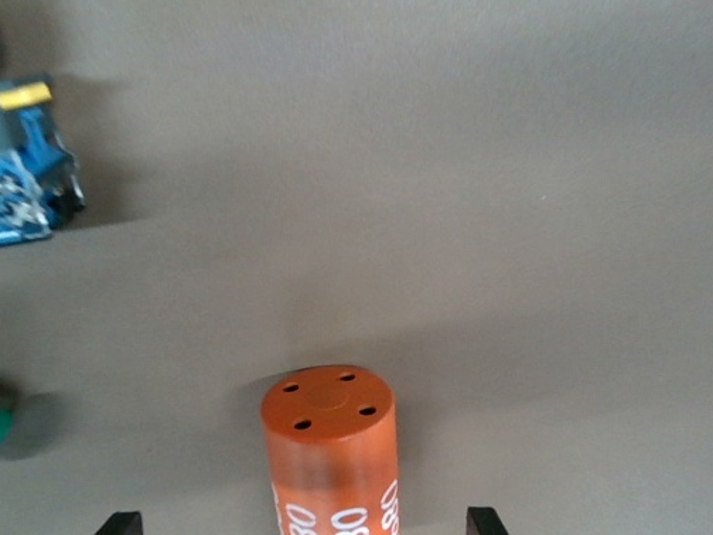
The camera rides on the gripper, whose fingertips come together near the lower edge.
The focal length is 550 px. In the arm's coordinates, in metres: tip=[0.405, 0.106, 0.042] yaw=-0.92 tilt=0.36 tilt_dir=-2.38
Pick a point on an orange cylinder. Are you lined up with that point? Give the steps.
Orange cylinder: at (331, 504)
Spot straight below the gripper: (308, 493)
Error right in the image ≈ 0.007 m
Error up in the image ≈ -0.004 m
Image right, in the arm's axes = (cos(yaw), sin(yaw)) = (cos(-0.92), sin(-0.92)) = (0.606, -0.796)
Image up, in the arm's axes = (-sin(yaw), cos(yaw)) = (0.796, 0.606)
Move = error right × image right + error up × image up = 0.007 × (0.606, -0.796) + (-0.004) × (0.796, 0.606) = (0.001, -0.008) m
Goal = tip + move = (0.405, 0.106) + (0.001, -0.008) = (0.406, 0.098) m
Distance to move = √(0.001² + (-0.008)²) = 0.008 m
Lined up (within 0.02 m)? 0.008 < 0.02, so yes
